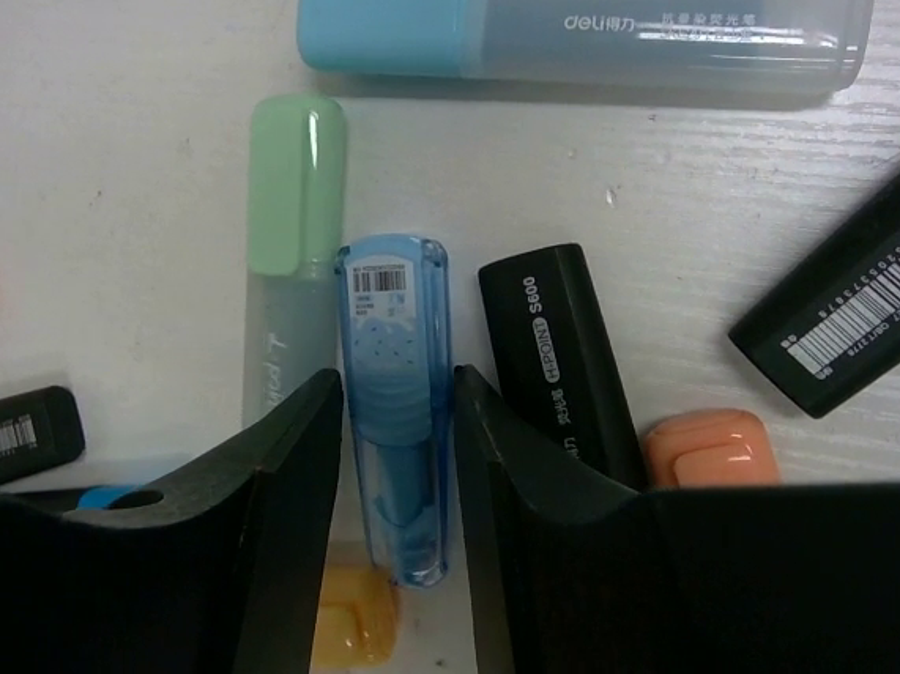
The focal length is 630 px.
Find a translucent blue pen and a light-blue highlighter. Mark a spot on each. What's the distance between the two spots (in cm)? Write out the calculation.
Translucent blue pen: pixel (393, 438), depth ~ 14.0 cm
Light-blue highlighter: pixel (582, 25), depth ~ 12.6 cm
Difference across the image ~ 9.5 cm
Depth difference = 14.0 - 12.6 = 1.4 cm
Total distance = sqrt(difference across the image**2 + depth difference**2) = sqrt(9.5**2 + 1.4**2) = 9.6 cm
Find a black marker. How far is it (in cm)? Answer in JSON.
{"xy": [558, 359], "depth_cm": 13.2}
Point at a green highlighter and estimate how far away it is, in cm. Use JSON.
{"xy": [290, 257], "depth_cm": 14.7}
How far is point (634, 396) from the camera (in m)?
0.140
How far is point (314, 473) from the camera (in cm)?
10.6
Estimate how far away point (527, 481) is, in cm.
8.0
